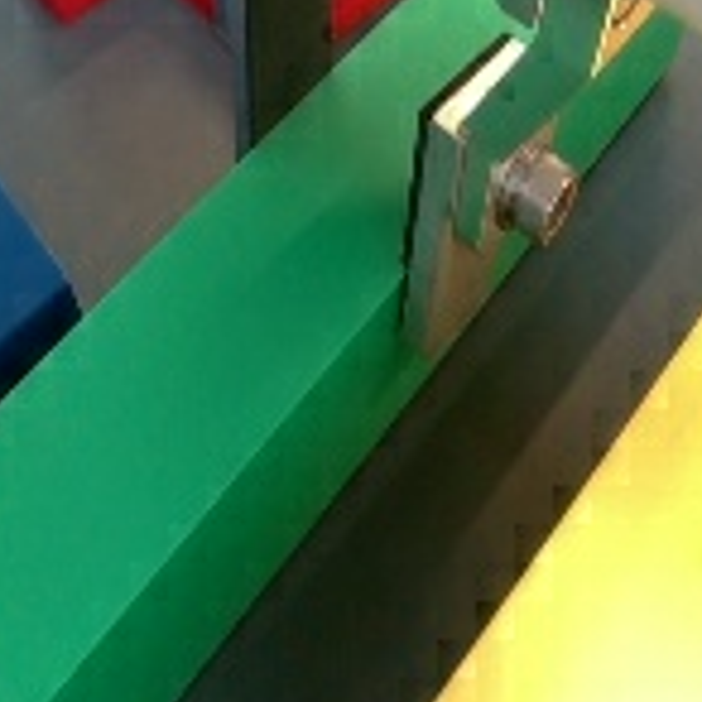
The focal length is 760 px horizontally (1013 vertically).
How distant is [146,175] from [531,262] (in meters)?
0.100

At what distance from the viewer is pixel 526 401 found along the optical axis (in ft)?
0.545

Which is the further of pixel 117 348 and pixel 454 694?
pixel 117 348

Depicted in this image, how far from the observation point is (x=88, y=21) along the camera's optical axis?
0.739 ft

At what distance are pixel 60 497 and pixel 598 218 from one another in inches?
5.41

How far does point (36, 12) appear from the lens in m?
0.228

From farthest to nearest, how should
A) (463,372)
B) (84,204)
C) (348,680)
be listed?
(84,204), (463,372), (348,680)

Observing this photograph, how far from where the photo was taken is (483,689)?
3.37 inches

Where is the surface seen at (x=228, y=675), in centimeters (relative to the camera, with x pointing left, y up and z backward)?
(2.3, -4.6, -13.9)

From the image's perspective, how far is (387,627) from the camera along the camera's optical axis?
144mm

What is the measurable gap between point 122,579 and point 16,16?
0.174 metres

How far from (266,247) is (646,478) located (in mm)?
68

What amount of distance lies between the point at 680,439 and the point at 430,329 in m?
0.042

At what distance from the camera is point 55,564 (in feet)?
0.345

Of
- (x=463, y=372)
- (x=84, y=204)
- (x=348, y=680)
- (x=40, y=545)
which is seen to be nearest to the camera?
(x=40, y=545)

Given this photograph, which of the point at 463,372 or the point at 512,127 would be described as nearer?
the point at 512,127

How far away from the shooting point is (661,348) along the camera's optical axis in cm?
17.2

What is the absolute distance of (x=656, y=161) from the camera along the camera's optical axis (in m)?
0.198

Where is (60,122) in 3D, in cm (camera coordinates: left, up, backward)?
(8.1, 4.8, -20.6)

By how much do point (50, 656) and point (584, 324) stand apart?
126mm

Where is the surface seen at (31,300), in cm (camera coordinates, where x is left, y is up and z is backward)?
(5.7, 0.7, -13.2)

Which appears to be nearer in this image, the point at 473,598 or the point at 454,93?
the point at 454,93

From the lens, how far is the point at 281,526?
0.133m
